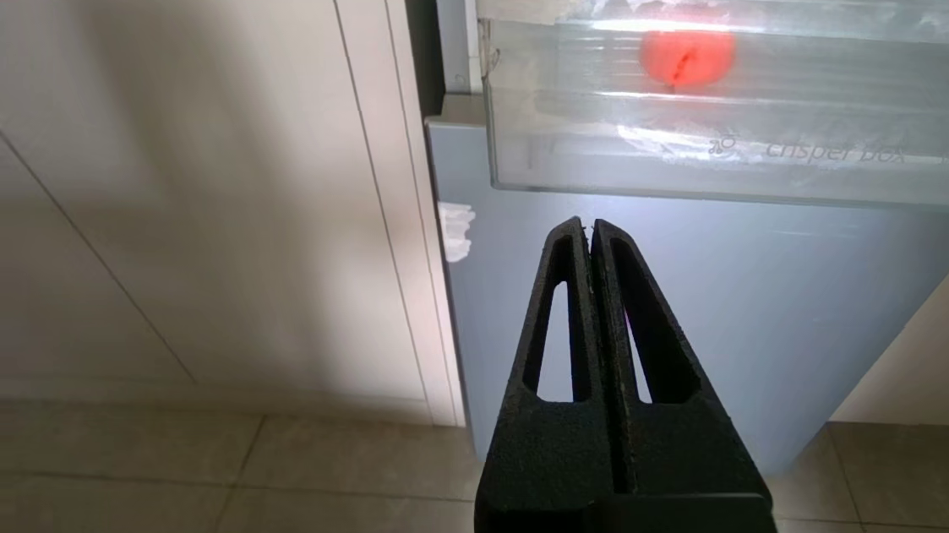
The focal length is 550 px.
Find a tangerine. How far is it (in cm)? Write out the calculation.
Pixel: (687, 57)
Edge pixels: (687, 30), (687, 89)
Size in the image = 89 − 30 = 59 px
True size ≈ 3.4 cm
Depth = focal length × true size / size in the image = 550 × 3.4 / 59 = 31.7 cm
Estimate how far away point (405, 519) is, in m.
1.015
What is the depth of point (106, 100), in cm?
62.8
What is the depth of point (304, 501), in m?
1.031
